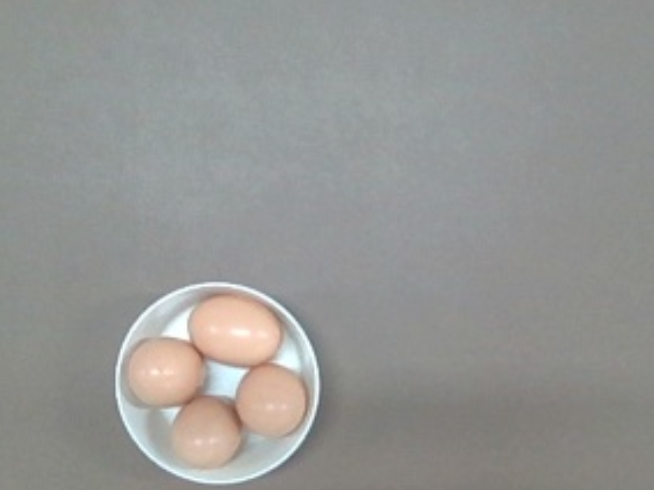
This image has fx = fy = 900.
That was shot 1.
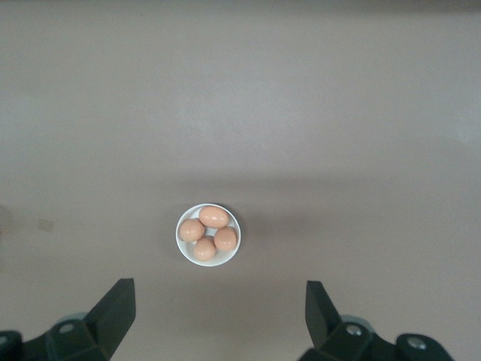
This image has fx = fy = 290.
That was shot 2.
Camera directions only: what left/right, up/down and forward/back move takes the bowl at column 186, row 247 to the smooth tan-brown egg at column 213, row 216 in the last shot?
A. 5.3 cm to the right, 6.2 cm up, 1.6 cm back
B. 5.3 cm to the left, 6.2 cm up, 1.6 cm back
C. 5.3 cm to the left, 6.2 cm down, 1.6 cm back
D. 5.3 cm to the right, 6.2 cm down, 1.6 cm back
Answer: A
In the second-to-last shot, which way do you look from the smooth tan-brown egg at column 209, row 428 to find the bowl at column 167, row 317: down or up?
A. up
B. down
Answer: A
